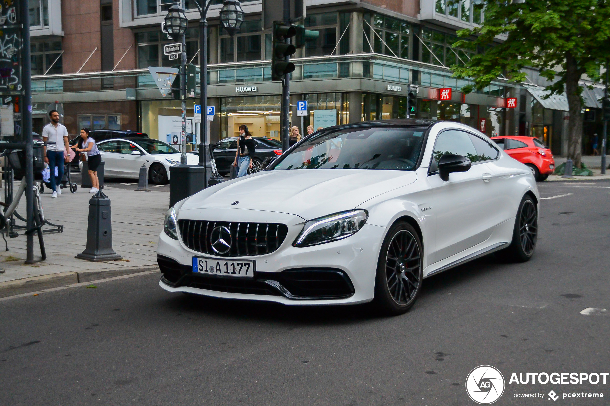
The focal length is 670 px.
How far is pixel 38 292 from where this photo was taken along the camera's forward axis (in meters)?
6.16

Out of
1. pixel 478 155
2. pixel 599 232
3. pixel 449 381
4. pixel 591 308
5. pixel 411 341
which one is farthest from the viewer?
pixel 599 232

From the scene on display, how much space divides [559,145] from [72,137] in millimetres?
34280

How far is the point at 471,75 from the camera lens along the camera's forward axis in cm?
2733

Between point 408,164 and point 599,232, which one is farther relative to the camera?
point 599,232

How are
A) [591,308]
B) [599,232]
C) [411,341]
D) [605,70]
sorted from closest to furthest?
[411,341]
[591,308]
[599,232]
[605,70]

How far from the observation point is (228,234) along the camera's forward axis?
15.7ft

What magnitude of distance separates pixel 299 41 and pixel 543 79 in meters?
41.3

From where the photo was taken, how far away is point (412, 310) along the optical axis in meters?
5.24

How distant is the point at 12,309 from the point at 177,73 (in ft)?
34.4

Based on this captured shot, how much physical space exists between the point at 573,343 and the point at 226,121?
33069 millimetres

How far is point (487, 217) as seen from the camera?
6.52m

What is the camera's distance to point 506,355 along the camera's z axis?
4.11 metres

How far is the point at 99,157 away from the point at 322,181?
41.8ft

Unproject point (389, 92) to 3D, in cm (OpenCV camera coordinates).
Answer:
(422, -553, 3353)

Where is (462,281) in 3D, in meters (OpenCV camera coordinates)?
(1.50, 0.75, 6.39)

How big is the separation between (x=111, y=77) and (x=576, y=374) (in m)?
39.6

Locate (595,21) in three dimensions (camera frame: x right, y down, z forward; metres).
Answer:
(10.95, -6.84, 25.23)

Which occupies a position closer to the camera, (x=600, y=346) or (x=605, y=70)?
(x=600, y=346)

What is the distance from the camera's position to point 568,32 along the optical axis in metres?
25.1

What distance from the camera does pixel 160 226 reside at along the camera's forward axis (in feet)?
34.6

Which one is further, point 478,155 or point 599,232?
point 599,232

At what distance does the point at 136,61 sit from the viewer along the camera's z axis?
130ft
